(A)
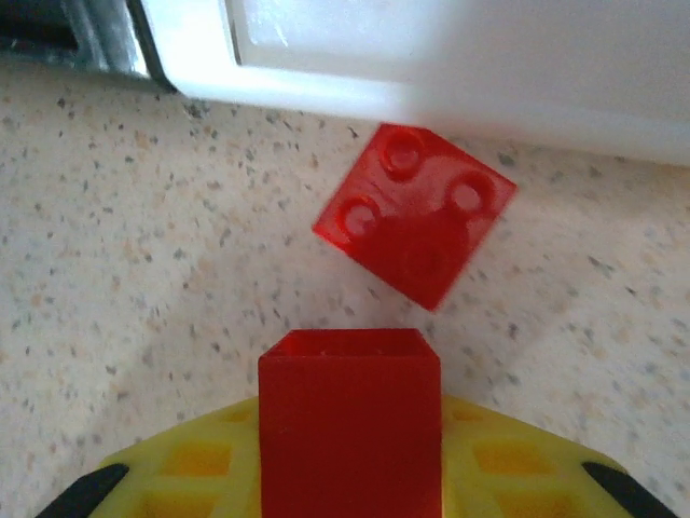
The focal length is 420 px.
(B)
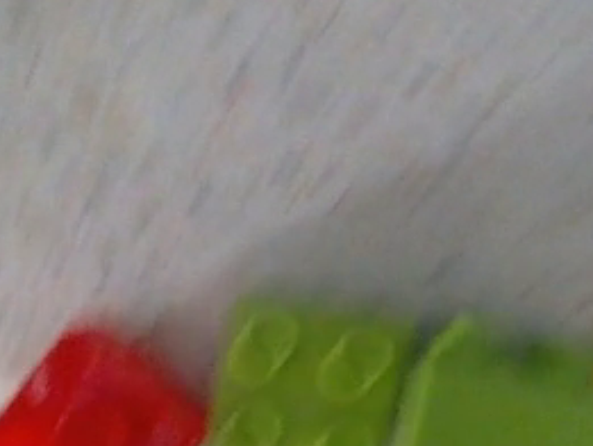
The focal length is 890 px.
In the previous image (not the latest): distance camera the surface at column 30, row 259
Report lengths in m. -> ~0.118m
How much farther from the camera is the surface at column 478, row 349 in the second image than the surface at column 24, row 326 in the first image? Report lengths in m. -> 0.028m
